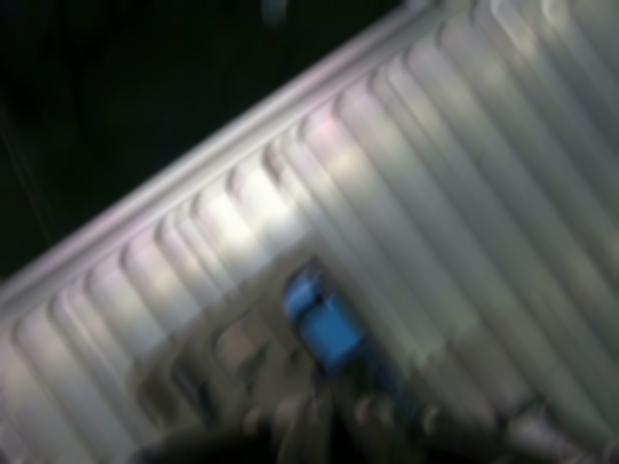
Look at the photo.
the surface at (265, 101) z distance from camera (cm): 119.5
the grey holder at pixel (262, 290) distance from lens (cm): 34.2
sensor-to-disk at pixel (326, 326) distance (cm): 19.2
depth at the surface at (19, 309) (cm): 34.7
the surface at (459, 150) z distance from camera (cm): 36.0
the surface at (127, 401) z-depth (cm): 34.7
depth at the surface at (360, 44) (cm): 35.8
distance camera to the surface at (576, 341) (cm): 35.5
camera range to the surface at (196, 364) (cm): 33.6
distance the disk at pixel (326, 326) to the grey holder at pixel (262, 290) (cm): 15.8
